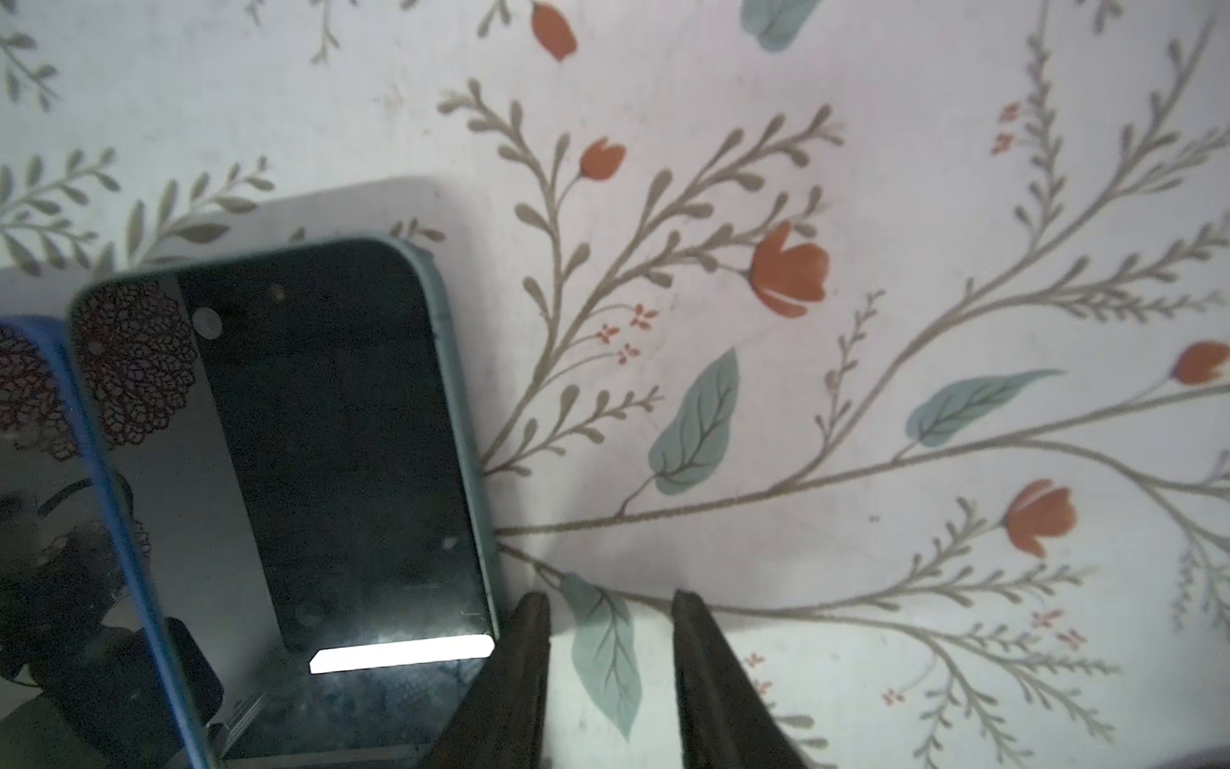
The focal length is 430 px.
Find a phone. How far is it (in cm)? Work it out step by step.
Position in the image: (279, 396)
Edges: (148, 543), (481, 478)
Apparent span = √((481 - 148)² + (543 - 478)²) = 339 px
True span ≈ 6.9 cm
Distance = focal length × true span / apparent span = 430 × 6.9 / 339 = 8.8 cm
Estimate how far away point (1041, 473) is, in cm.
9.1
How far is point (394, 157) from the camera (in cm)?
8.5
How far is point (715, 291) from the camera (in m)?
0.09
